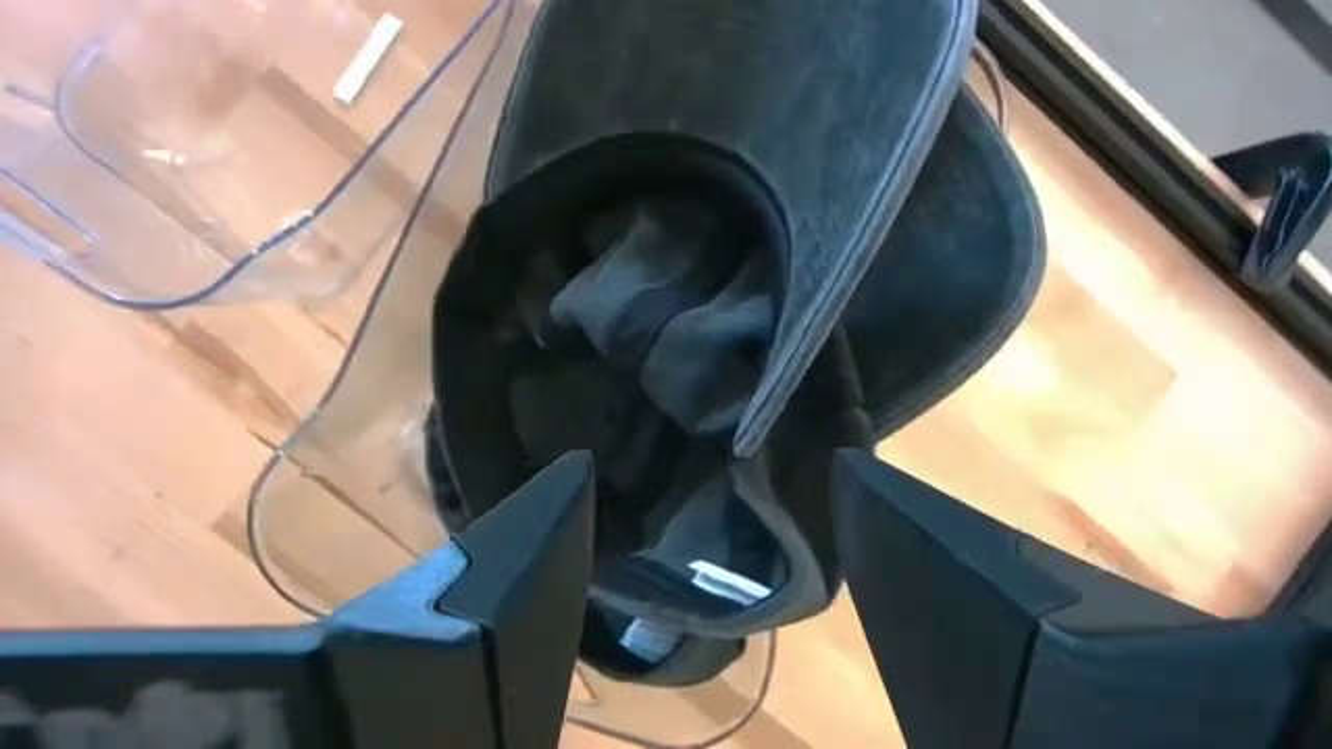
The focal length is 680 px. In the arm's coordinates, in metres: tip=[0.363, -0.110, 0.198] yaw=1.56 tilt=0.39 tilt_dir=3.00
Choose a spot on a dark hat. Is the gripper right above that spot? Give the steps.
Dark hat: at (741, 277)
Spot straight below the gripper: (667, 433)
Offset right in the image: about 0.025 m
Offset up in the image: about 0.059 m
Image right, in the arm's axes = (cos(yaw), sin(yaw)) = (cos(1.56), sin(1.56)) = (0.011, 1.000)
Image up, in the arm's axes = (-sin(yaw), cos(yaw)) = (-1.000, 0.011)
Move = offset right * image right + offset up * image up = 0.025 * (0.011, 1.000) + 0.059 * (-1.000, 0.011) = (-0.059, 0.026) m
Goal = tip + move = (0.363, -0.110) + (-0.059, 0.026) = (0.304, -0.084) m
Distance to move = sqrt((-0.059)^2 + 0.026^2) = 0.064 m
Lined up (within 0.02 m)? 0.064 >= 0.02, so no
